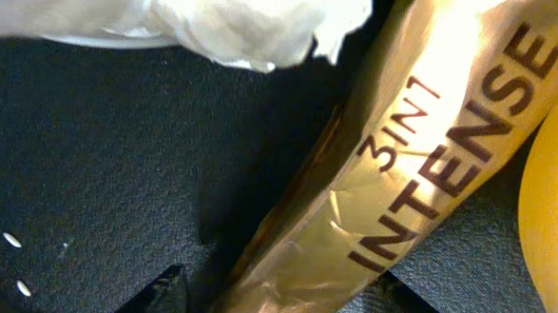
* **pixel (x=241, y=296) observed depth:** 8.1cm.
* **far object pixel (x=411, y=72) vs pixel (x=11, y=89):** Pixel (x=11, y=89).
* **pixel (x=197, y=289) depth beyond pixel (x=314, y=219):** 3.6cm.
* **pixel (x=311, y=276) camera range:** 7.5cm.
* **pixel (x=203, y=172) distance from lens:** 9.9cm.
